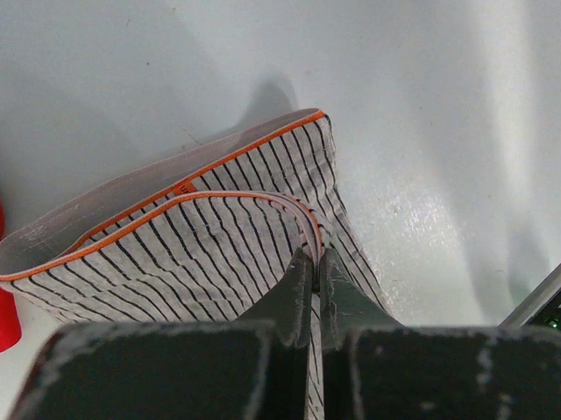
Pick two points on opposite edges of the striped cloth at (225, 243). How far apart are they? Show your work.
Physical size: about 16.5 cm
Edges: (32, 302), (344, 208)
Apparent size = sqrt((344 - 32)^2 + (302 - 208)^2) = 326 px
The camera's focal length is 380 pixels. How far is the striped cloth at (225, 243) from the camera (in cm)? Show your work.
Distance from the camera = focal length * physical size / apparent size = 380 * 16.5 / 326 = 19.2 cm
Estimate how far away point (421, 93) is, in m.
0.245
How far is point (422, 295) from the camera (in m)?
0.323
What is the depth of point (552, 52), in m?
0.300
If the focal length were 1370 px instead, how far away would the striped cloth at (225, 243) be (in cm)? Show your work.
Distance from the camera = focal length * physical size / apparent size = 1370 * 16.5 / 326 = 69.3 cm
